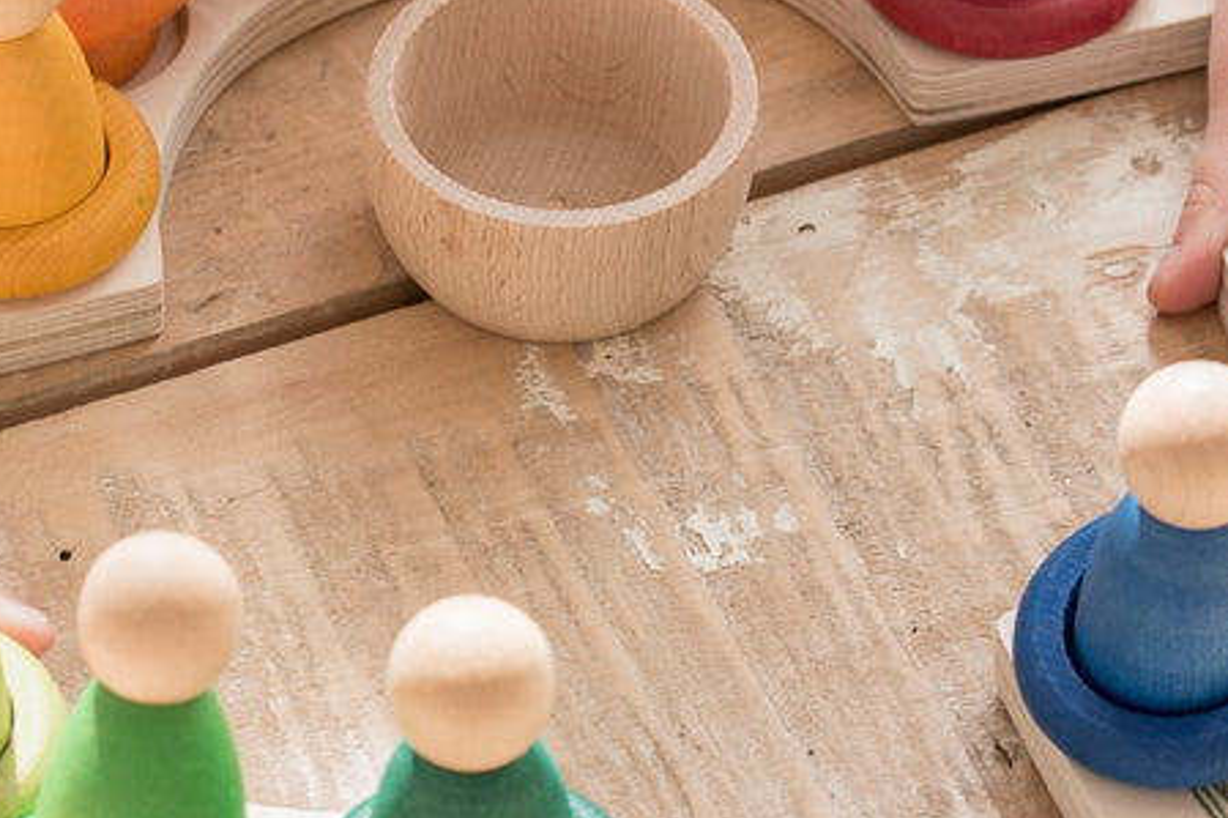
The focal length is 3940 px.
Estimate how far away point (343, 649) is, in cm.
61.5
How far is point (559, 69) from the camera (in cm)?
68.0
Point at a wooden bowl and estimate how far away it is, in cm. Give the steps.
Location: (559, 143)
Endpoints: (370, 176), (756, 110)
Size in the image = sqrt((756 - 370)^2 + (176 - 110)^2) = 392 px
True size: about 6.6 cm
Depth = focal length * true size / size in the image = 3940 * 6.6 / 392 = 66.3 cm
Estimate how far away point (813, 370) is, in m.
0.65
